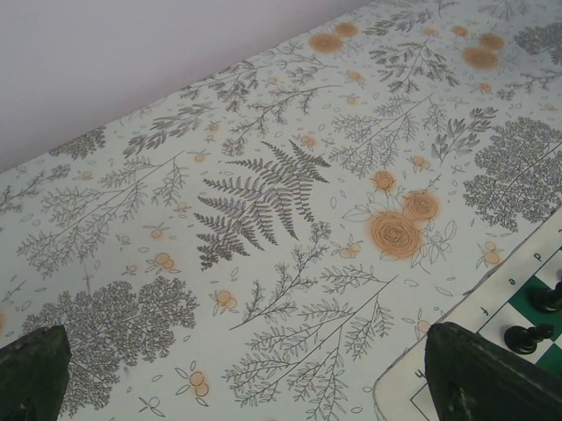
The camera sees the floral cloth at pixel (248,237) at a depth of 31.9 cm.
Moving straight along its axis, the tool tip reaches the level of the black pawn at pixel (522,338) after 13.2 cm.
The black pawn at pixel (522,338) is positioned to the gripper's right.
